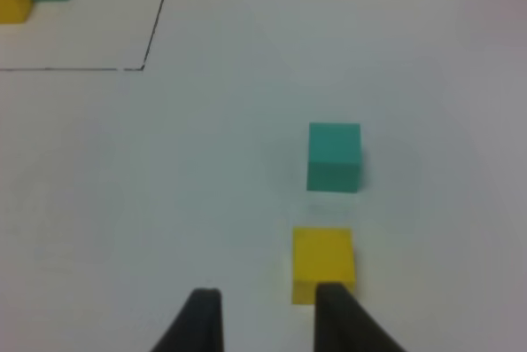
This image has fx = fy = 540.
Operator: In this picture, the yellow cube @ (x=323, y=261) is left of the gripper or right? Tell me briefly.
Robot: It's right for the yellow cube @ (x=323, y=261).
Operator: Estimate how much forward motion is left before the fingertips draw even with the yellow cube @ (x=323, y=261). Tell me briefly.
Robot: Approx. 210 mm.
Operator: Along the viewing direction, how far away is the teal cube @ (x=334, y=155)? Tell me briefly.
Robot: Approximately 409 mm.
